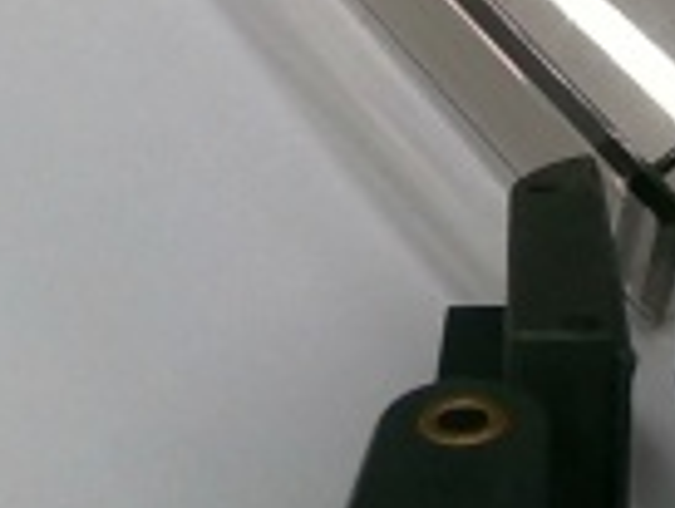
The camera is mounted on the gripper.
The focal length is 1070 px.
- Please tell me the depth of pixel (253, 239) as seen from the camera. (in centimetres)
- 13.3 centimetres.
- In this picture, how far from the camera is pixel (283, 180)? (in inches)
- Depth: 5.3 inches.
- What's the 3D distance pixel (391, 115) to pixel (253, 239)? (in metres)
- The distance is about 0.023 metres.
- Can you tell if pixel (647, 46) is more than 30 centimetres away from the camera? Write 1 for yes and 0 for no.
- 0
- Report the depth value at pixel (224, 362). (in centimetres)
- Around 12.8 centimetres.
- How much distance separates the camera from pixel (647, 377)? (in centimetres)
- I'd estimate 10.4 centimetres.
